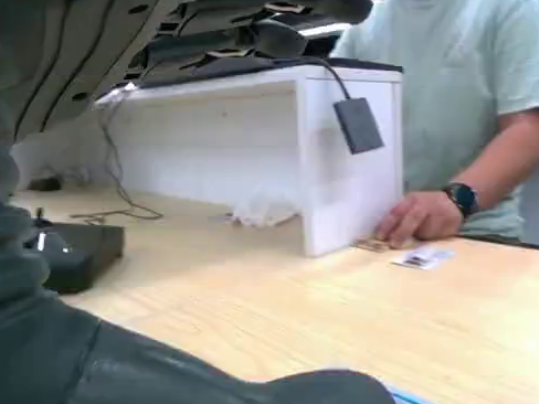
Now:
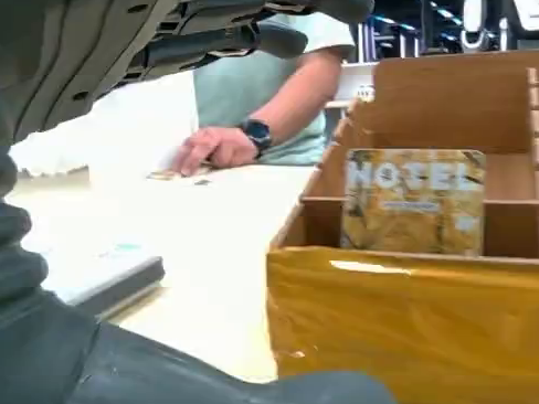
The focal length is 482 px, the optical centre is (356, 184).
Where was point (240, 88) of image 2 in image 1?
[439, 146]
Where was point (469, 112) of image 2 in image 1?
out of view
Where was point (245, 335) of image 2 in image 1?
out of view
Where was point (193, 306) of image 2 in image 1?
out of view
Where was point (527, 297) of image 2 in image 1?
out of view
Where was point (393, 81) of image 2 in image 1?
out of view
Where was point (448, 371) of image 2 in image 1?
out of view
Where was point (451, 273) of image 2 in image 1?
out of view
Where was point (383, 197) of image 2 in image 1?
out of view
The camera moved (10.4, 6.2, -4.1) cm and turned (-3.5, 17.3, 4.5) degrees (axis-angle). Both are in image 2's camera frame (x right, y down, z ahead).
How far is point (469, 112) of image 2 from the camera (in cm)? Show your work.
In image 1: out of view, so can't triangulate
Depth by eye ≈ 30.4 cm
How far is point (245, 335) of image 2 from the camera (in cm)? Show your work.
In image 1: out of view, so can't triangulate
Depth by eye ≈ 25.7 cm
